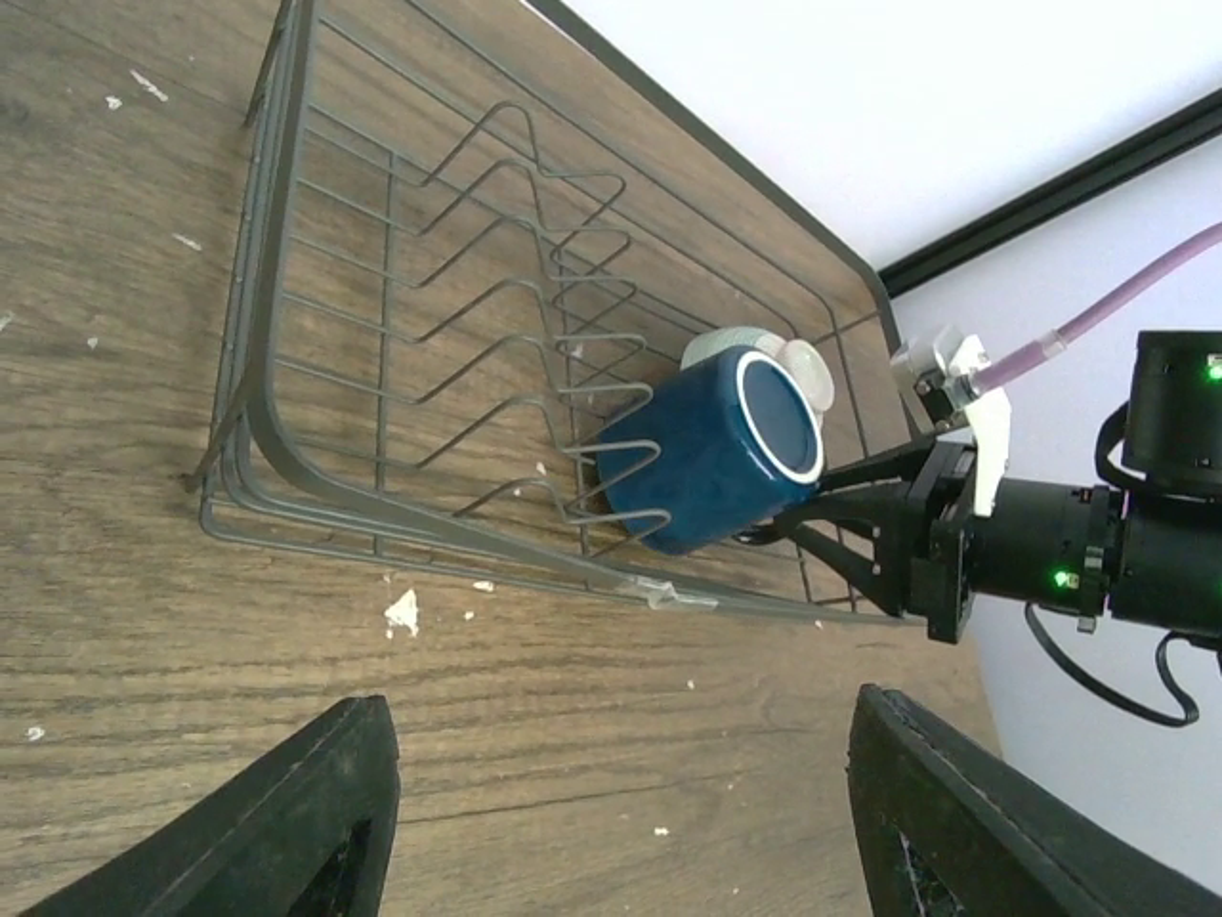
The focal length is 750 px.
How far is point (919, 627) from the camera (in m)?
0.65
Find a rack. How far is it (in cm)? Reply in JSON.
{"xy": [489, 247], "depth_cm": 41.6}
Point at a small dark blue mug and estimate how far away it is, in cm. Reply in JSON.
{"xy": [732, 425], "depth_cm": 33.5}
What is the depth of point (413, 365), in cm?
34.7
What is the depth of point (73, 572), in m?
0.23
